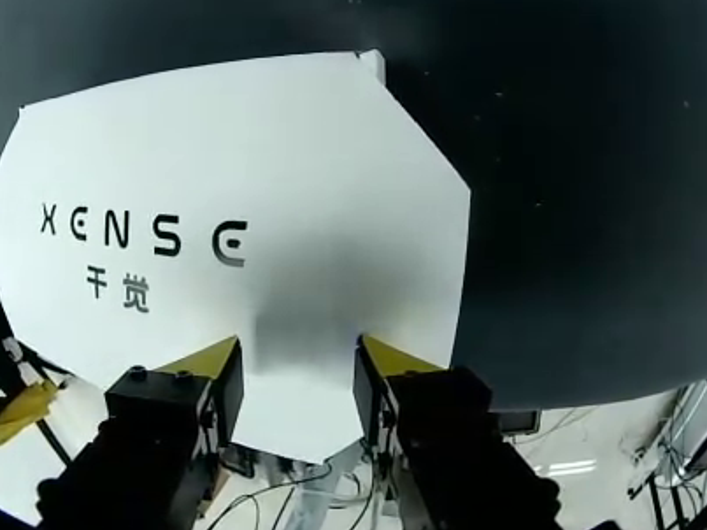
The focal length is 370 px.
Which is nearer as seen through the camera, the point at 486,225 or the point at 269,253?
the point at 269,253

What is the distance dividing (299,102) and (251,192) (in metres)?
0.035

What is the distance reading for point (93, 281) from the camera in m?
0.141

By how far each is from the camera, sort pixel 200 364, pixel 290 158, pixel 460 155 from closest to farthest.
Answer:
pixel 200 364 < pixel 290 158 < pixel 460 155

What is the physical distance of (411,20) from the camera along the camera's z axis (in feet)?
0.403

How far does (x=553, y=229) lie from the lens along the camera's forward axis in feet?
0.478

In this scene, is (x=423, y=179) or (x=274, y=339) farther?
(x=274, y=339)

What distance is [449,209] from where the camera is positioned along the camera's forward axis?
0.383 ft

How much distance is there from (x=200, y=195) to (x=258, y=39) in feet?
0.250

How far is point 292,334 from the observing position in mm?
135

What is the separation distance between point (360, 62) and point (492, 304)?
0.120m

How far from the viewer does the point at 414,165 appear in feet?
0.373

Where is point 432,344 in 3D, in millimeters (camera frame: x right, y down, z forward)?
(29, 29, 131)

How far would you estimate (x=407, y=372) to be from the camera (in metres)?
0.092

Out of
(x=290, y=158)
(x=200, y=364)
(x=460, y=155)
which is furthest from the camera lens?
(x=460, y=155)

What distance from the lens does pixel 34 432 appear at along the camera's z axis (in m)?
2.348

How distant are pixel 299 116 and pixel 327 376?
0.094 m

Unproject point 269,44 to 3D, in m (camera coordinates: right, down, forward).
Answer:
(-0.035, -0.095, 0.137)

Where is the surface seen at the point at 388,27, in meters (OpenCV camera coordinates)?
(0.017, -0.094, 0.126)

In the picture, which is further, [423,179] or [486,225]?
[486,225]

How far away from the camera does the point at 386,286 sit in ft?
0.414

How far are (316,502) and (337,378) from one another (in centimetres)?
91.9

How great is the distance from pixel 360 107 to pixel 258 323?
0.086m
